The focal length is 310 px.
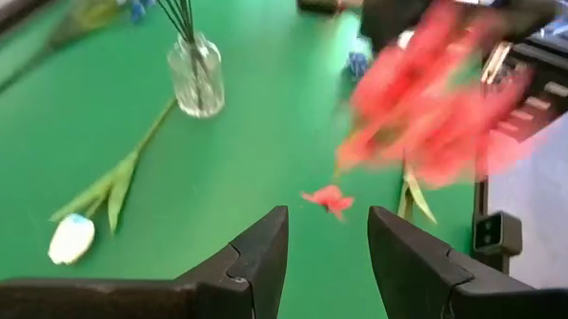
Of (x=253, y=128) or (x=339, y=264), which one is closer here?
(x=339, y=264)

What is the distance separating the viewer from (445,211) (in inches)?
16.01

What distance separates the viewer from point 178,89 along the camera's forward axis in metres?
0.40

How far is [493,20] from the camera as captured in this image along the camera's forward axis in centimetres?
21.7

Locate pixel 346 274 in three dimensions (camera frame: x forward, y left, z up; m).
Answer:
(0.348, -0.072, -0.132)

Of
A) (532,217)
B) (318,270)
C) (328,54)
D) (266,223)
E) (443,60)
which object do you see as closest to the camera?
(266,223)

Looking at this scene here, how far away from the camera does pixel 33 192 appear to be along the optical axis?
349mm

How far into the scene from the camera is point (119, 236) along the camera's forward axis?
33.6 centimetres

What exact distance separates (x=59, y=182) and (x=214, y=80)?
217mm

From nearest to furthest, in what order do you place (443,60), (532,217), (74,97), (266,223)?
1. (266,223)
2. (443,60)
3. (74,97)
4. (532,217)

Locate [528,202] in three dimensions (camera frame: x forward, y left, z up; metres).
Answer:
(1.438, -1.176, -0.206)

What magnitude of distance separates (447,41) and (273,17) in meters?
0.42

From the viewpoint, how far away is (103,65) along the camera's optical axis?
0.46 m

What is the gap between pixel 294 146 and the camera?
428 mm

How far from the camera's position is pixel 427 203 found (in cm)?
40.9

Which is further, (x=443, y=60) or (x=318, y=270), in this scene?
(x=318, y=270)

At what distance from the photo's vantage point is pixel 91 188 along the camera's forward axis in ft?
1.16

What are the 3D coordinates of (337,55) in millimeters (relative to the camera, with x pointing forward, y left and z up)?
(539, -94, 181)

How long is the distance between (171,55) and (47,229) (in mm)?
236

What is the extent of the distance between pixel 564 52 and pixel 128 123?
0.79m

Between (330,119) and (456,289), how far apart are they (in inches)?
16.42

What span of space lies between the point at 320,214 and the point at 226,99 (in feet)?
0.71

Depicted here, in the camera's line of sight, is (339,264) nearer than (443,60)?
No
